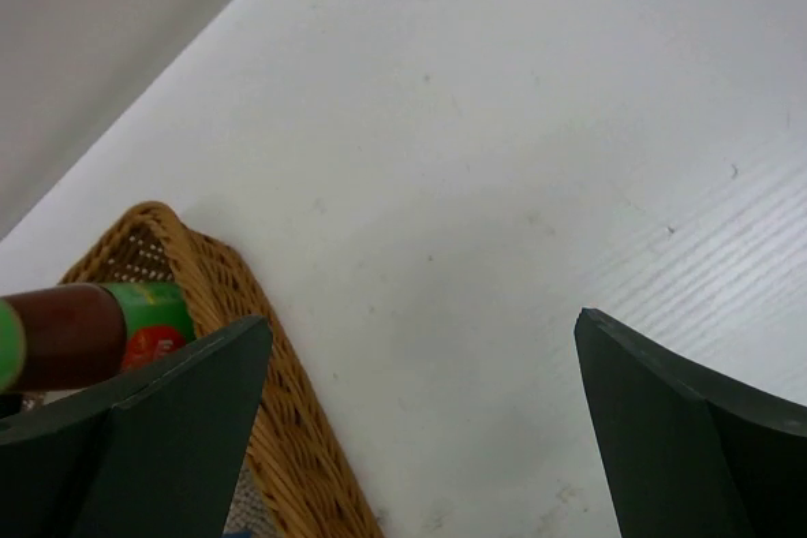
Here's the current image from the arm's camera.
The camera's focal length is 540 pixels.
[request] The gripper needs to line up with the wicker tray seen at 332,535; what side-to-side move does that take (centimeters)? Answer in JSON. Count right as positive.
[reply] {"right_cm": -4.4}
